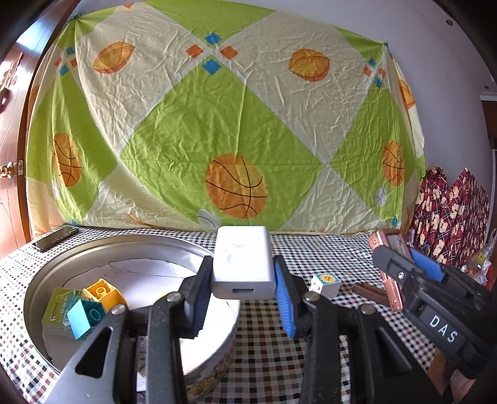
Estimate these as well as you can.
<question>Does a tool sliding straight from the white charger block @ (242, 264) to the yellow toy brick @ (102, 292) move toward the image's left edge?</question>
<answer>yes</answer>
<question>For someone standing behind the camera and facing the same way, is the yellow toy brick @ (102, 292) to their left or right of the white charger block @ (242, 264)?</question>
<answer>left</answer>
